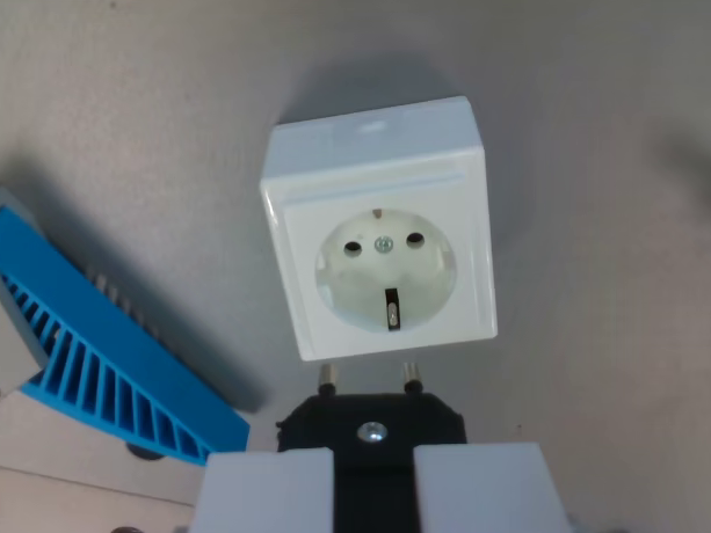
The spot at pixel (36, 92) lies at roughly twenty-three centimetres from the camera.
The spot at pixel (31, 131) appears at a camera distance of twenty-three centimetres.
From the viewpoint of this photo, the spot at pixel (207, 26) is twenty-two centimetres away.
The camera depth at the spot at pixel (444, 8) is twenty-one centimetres.
